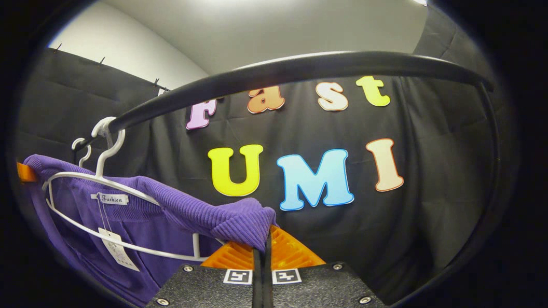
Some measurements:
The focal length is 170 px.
Okay, how far behind point (x=175, y=94) does point (x=142, y=67) sit in cm? Say it as you would aloud.
One hundred three centimetres
Along the viewing direction, how far away is point (x=256, y=102) in cm? Say it as you would aloud.
One hundred one centimetres
is the camera less than 170 centimetres away from point (x=166, y=158)
Yes
Point (x=165, y=102) further away than point (x=385, y=217)?
No
